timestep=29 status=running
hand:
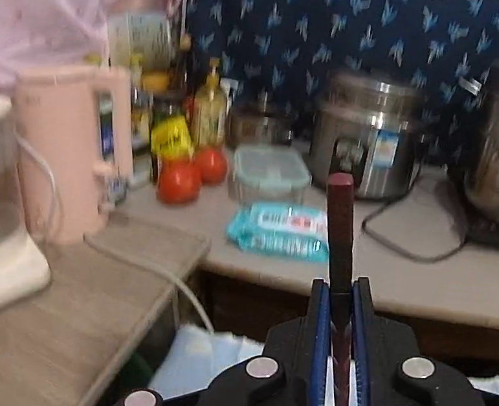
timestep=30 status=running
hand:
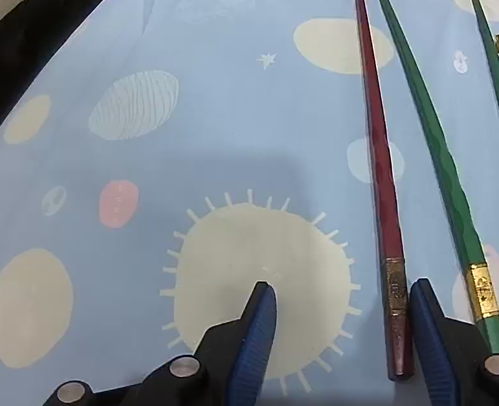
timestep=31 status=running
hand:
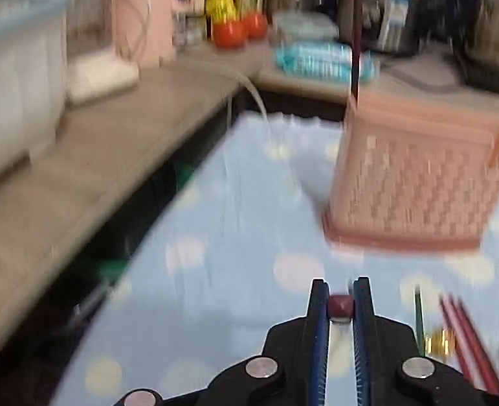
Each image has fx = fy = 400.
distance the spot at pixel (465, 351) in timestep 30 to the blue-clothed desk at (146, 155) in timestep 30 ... 6 in
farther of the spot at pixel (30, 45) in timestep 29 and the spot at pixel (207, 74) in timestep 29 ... the spot at pixel (207, 74) in timestep 29
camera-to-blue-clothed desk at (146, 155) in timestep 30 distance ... 7 in
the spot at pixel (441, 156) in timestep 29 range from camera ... 41 in
